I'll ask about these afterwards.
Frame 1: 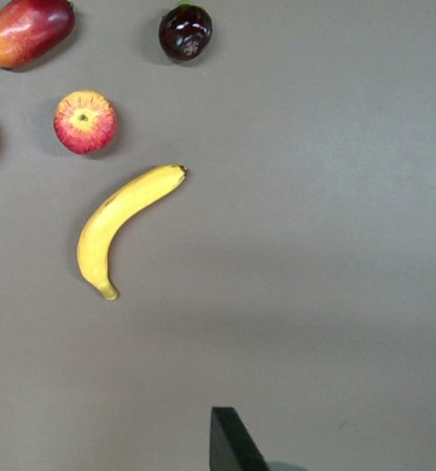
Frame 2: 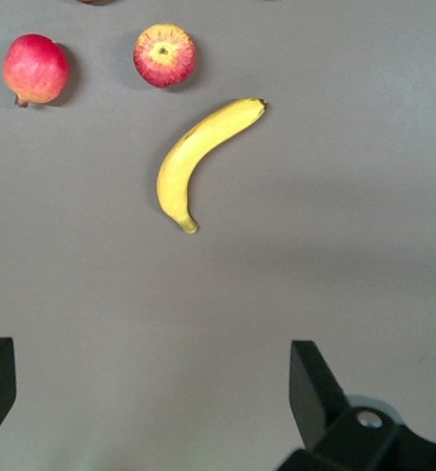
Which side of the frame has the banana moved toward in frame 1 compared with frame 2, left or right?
left
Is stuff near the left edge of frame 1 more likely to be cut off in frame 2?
no
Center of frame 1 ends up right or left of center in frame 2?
right
